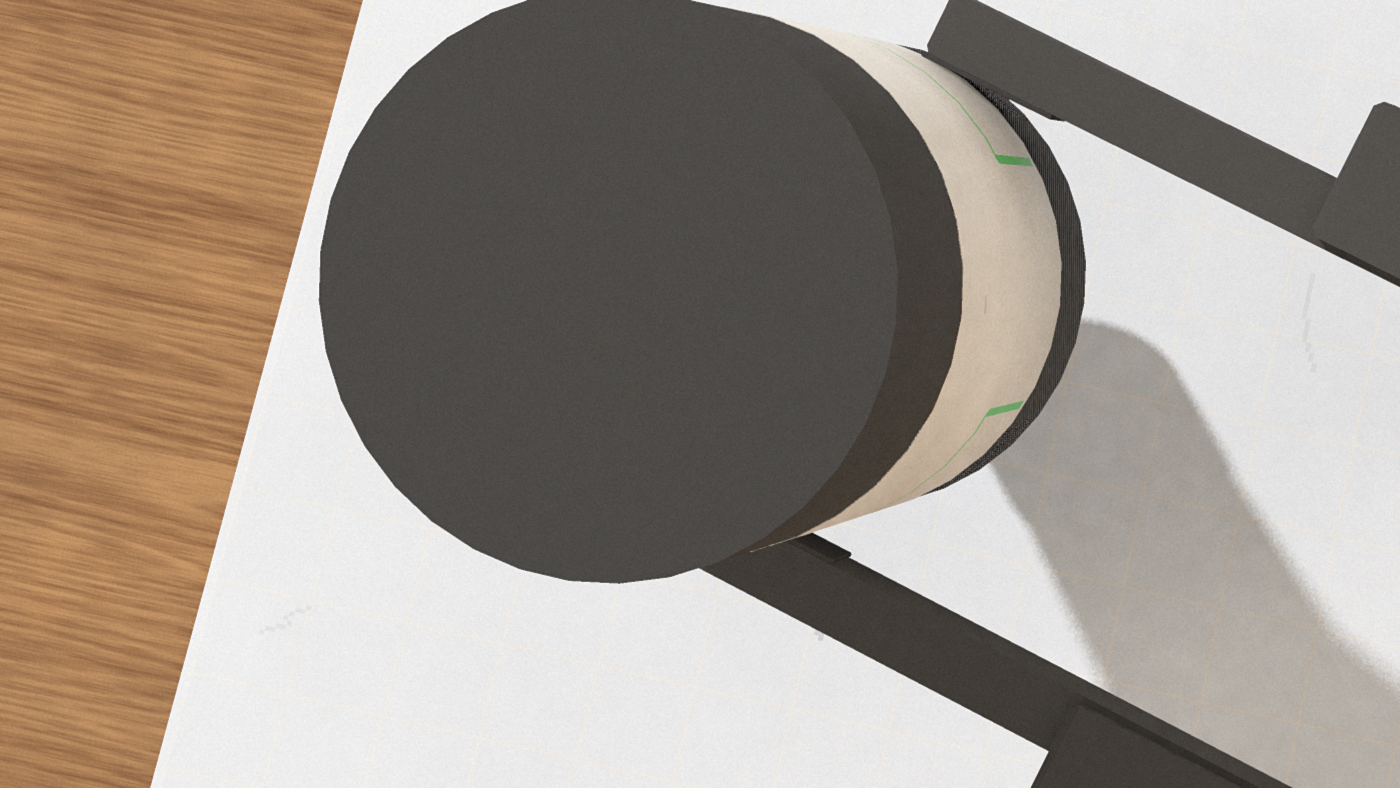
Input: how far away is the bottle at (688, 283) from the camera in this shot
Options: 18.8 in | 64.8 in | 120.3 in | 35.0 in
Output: 18.8 in
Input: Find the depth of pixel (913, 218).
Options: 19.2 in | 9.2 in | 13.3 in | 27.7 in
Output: 19.2 in
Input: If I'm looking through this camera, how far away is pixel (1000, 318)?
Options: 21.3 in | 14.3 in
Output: 21.3 in
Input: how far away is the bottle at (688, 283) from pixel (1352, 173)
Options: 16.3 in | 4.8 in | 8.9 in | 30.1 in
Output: 4.8 in
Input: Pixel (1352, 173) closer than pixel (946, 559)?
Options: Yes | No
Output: Yes
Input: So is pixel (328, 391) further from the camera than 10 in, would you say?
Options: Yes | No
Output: Yes
